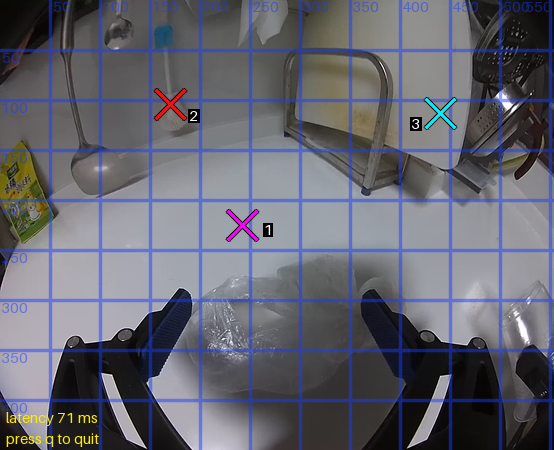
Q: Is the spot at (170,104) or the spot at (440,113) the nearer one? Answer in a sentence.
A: Between the spot at (170,104) and the spot at (440,113), the one that comes first in depth is the spot at (440,113).
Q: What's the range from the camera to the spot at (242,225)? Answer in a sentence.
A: The range from the camera to the spot at (242,225) is 21.1 cm.
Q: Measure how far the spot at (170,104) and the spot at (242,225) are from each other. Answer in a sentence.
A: The estimated distance from the spot at (242,225) to the spot at (170,104) is 23.7 cm.
